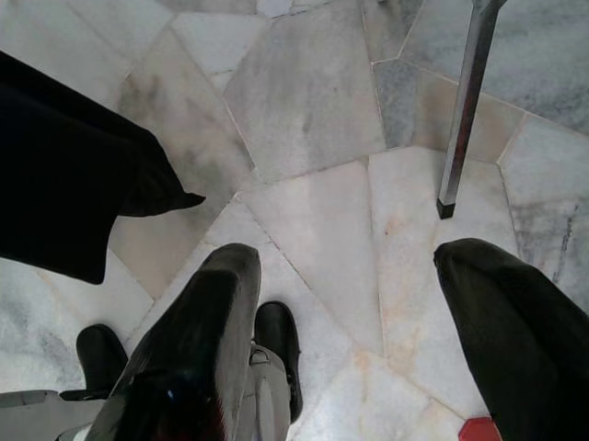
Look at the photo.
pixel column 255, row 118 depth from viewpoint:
72.1 cm
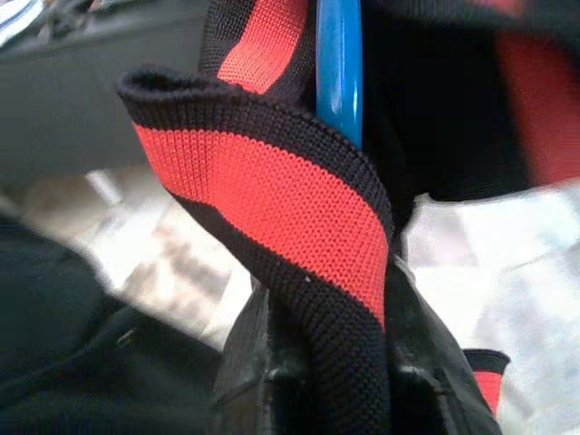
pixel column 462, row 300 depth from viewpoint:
90.6 cm
